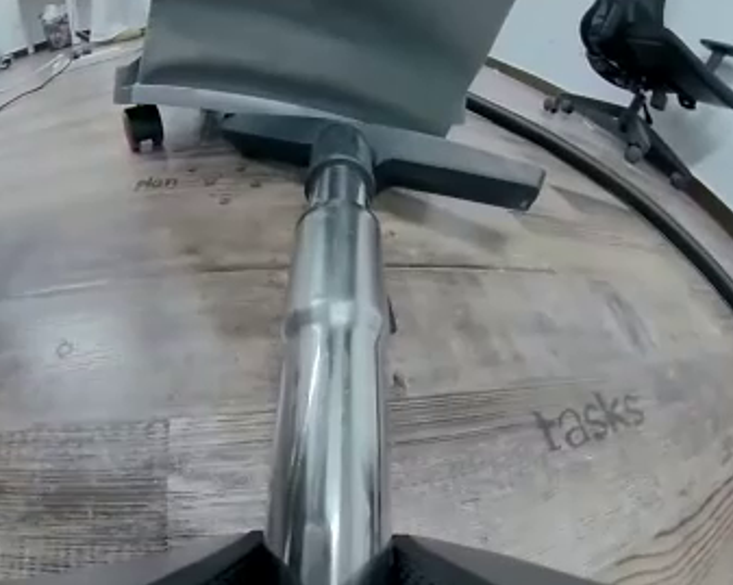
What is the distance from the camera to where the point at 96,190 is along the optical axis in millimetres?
239

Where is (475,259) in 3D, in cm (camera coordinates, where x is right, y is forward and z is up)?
(8.4, 25.6, 2.7)

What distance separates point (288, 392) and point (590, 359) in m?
0.215

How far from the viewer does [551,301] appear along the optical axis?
0.244 m

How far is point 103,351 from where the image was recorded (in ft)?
0.441

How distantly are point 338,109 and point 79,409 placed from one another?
301 millimetres

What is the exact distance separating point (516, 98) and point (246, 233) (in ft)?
3.982

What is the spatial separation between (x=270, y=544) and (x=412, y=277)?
0.180 metres

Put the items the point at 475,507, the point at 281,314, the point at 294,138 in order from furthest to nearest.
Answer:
the point at 294,138 → the point at 281,314 → the point at 475,507

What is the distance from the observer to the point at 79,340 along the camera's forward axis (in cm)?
13.6

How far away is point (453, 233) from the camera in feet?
0.904

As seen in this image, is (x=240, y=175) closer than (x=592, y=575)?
No

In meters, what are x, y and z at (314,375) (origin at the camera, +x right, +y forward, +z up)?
(-0.016, 0.096, -0.025)

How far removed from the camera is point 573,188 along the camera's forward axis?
1.589ft

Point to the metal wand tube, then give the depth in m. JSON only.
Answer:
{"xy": [329, 331], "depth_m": 0.104}

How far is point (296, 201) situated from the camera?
0.863 ft

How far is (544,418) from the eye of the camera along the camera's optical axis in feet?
0.539
